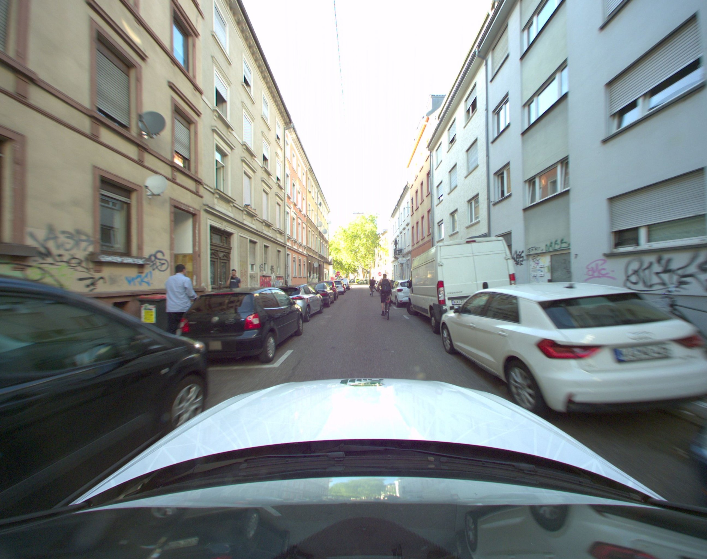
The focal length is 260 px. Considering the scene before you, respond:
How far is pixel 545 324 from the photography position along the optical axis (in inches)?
113

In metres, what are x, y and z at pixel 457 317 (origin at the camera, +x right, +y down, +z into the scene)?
(1.87, 0.72, 4.98)

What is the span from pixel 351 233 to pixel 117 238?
71134mm

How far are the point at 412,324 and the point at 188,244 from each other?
8684mm

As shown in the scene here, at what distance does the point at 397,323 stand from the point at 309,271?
80.6 feet

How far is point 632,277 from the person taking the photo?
5.70 metres

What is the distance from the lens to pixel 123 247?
23.7 feet

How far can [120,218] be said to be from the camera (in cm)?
728

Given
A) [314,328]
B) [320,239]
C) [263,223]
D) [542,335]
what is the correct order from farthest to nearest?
[320,239]
[263,223]
[314,328]
[542,335]

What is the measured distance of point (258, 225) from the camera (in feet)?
52.3

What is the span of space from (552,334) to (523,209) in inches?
326

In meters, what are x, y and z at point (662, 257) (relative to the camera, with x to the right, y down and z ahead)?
(5.87, -0.39, 5.10)

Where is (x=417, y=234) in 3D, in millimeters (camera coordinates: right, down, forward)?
(6033, -4349, 26928)

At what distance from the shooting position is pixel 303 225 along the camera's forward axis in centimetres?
2868

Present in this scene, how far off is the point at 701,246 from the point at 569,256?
2.85 metres

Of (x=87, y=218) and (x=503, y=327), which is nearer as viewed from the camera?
(x=503, y=327)

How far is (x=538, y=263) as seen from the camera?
8896 mm

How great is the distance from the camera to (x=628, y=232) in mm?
5989

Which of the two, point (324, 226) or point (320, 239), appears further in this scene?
point (324, 226)

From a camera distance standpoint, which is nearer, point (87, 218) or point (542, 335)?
point (542, 335)

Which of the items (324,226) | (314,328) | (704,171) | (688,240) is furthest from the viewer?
(324,226)

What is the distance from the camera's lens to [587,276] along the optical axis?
6815 mm

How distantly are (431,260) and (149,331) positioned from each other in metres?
6.31
